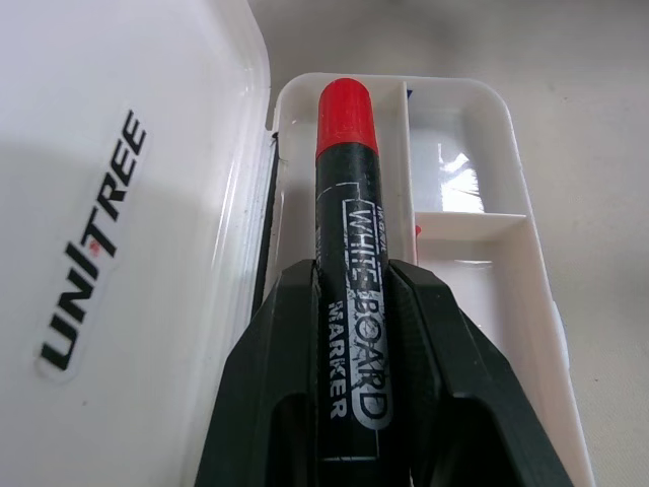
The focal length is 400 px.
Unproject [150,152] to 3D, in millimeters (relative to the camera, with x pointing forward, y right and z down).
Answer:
(99, -43, -24)

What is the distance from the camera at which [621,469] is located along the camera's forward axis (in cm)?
11.7

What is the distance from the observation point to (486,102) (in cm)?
17.2

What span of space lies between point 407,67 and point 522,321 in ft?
0.435

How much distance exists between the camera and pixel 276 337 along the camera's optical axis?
0.213 ft

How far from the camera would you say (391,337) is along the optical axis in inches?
3.19

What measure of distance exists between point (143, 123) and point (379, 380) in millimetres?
82

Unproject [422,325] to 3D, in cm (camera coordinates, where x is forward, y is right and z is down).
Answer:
(6.6, 1.6, 1.3)

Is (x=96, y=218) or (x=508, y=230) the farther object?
(x=508, y=230)

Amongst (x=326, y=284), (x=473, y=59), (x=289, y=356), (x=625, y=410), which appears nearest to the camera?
(x=289, y=356)

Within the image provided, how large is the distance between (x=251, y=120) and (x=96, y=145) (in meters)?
0.074

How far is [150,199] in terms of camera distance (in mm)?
96

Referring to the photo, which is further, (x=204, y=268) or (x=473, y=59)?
(x=473, y=59)

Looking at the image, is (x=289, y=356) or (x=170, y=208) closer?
(x=289, y=356)

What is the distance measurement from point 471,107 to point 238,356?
0.161 metres

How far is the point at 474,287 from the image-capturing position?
0.471 ft

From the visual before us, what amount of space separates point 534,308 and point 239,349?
106mm

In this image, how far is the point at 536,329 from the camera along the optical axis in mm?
130

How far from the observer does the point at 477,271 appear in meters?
0.147

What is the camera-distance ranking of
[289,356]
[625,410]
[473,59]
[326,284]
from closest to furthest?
[289,356] → [326,284] → [625,410] → [473,59]

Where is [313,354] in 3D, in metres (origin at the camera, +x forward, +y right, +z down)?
(0.063, -0.002, 0.017)

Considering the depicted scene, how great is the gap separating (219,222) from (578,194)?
14.6 centimetres

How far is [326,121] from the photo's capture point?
117 millimetres
